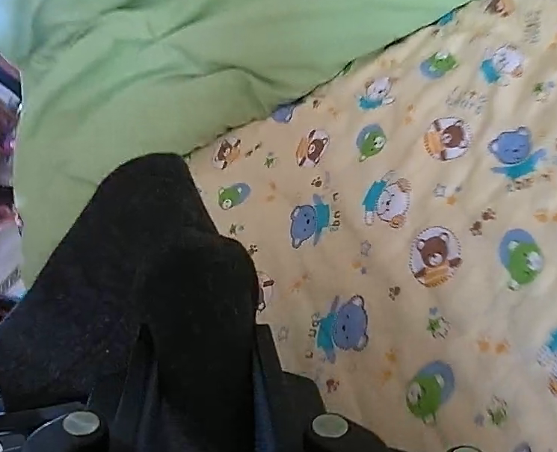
Prompt: Does the surface at 142,226 sit beyond the 23 cm mark from the camera?
Response: no

Prompt: Need depth of the surface at 262,406 from the camera. In cm, please.
Response: 9

Prompt: Compare the depth of the surface at 437,288 and the surface at 439,117. Which is farther?
Response: surface at 439,117

Prompt: distance from camera to the surface at 308,253 in cm?
Response: 28

Prompt: hey which is further back, the surface at 354,409 or the surface at 185,269
Response: surface at 354,409

Prompt: Between the surface at 354,409 and the surface at 308,253, how far is it in cm?
Response: 10

